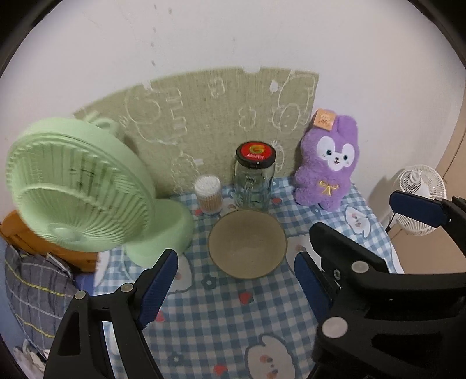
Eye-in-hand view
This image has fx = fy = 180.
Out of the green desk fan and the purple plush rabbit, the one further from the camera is the purple plush rabbit.
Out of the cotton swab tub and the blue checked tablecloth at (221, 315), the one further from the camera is the cotton swab tub.
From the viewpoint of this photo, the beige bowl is 31.6 cm away.
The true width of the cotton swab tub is 5.2 cm.
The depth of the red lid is 30.5 cm.
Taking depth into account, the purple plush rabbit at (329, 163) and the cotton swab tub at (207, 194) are 25.5 cm apart.
